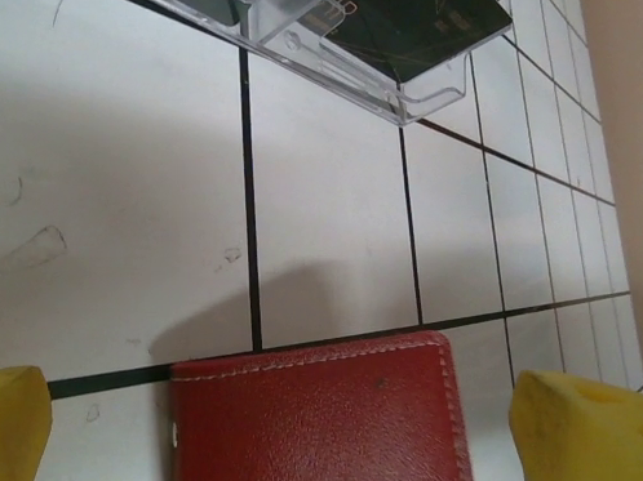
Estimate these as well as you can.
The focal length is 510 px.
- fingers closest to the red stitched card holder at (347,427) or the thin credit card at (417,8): The red stitched card holder
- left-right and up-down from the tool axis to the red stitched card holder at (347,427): 1.8 cm right, then 3.5 cm down
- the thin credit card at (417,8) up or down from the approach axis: Up
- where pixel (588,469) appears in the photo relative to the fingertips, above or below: Below
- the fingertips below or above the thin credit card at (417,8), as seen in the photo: Below
